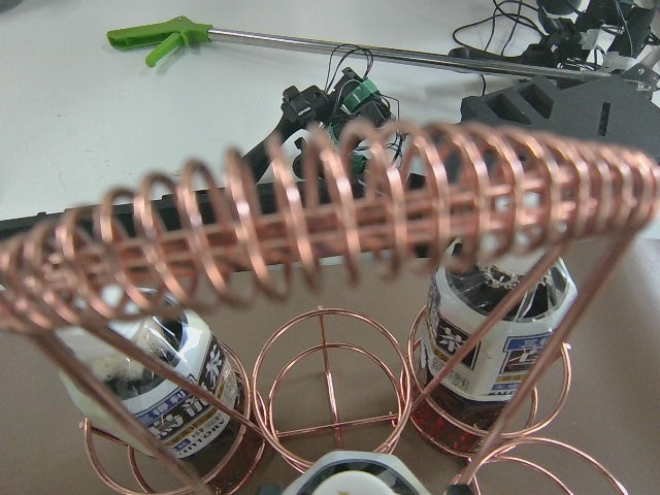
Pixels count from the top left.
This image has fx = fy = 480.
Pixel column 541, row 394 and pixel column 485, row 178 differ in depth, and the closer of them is pixel column 485, row 178.
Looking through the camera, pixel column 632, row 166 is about 7.0 cm away.
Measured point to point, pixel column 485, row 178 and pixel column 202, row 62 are 75.8 cm apart.
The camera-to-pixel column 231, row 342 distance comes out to 39.3 cm.
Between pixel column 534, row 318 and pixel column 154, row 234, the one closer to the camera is pixel column 154, row 234.
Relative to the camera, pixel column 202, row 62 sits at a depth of 73.7 cm.
